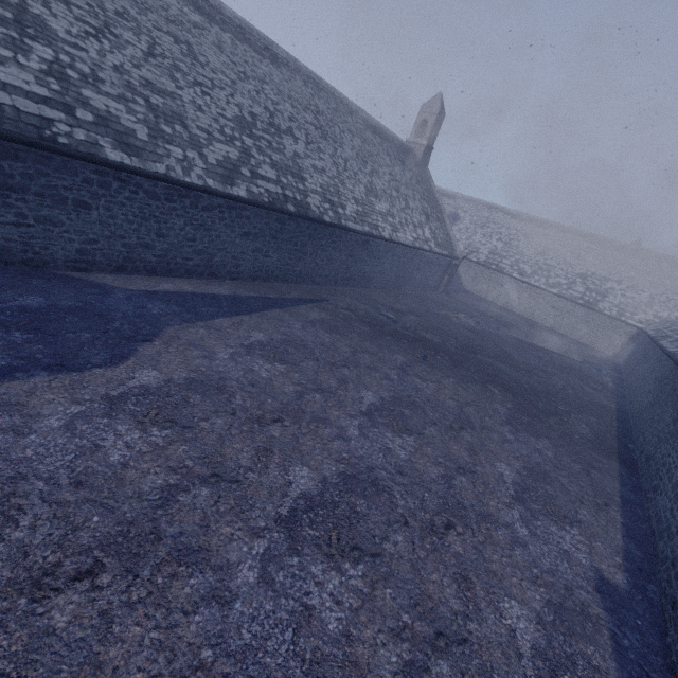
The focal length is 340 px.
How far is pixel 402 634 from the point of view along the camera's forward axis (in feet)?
12.2

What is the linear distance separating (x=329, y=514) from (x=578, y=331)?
32.2m

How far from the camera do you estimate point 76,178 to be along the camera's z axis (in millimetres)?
7855

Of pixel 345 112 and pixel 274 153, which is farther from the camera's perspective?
pixel 345 112

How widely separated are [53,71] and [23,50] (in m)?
0.53

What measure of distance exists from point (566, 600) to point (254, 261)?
39.7 ft

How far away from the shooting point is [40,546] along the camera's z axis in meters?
3.32

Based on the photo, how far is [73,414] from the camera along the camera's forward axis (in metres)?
4.82

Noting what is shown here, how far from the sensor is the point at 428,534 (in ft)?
16.6

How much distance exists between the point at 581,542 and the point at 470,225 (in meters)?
36.3

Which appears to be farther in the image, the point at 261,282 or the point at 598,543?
the point at 261,282

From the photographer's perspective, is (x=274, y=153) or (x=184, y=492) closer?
(x=184, y=492)

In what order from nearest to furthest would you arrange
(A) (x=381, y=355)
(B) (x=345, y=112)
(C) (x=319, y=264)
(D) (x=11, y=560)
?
(D) (x=11, y=560)
(A) (x=381, y=355)
(C) (x=319, y=264)
(B) (x=345, y=112)

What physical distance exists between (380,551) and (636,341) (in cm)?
3107

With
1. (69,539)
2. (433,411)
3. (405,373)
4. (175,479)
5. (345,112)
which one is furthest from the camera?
(345,112)

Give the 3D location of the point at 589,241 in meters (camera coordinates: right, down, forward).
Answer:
(24.37, -9.53, 32.97)

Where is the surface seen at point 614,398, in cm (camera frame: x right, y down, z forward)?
(1294, 281, 1589)

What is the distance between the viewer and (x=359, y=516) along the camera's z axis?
4.93 m

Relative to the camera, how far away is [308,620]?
11.6 feet

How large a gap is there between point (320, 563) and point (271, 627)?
883mm

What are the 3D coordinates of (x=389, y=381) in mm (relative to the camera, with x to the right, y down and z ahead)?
(1375, 1173, 9266)

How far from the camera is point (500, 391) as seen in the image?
11.6m

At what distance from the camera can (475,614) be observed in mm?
4195
